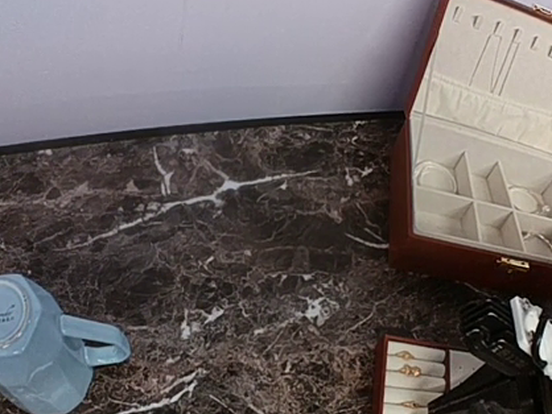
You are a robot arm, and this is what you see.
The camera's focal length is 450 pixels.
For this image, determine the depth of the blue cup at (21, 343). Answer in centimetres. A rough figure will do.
about 24cm

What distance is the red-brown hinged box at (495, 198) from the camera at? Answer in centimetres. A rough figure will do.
about 50cm

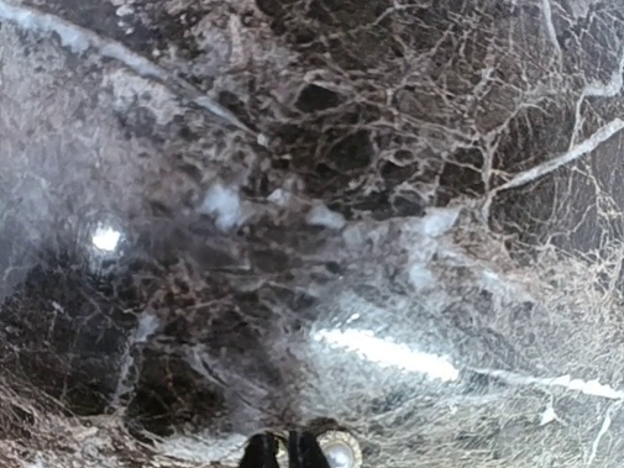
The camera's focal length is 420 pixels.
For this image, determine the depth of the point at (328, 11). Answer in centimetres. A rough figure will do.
about 7cm

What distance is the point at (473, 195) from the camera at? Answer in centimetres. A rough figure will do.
about 9cm

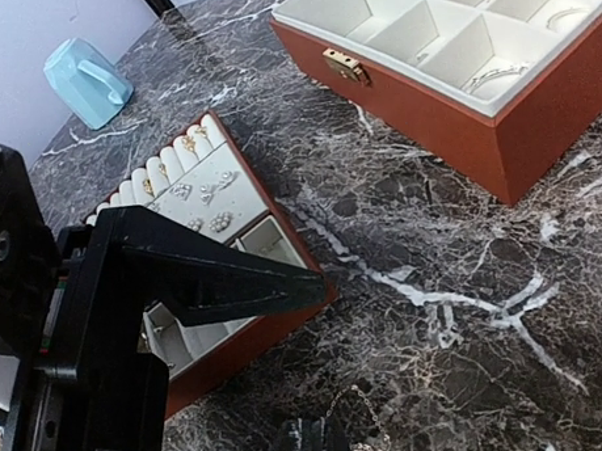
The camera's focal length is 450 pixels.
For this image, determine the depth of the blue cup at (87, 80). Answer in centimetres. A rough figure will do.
about 50cm

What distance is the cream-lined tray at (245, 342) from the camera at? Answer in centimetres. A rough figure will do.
about 22cm

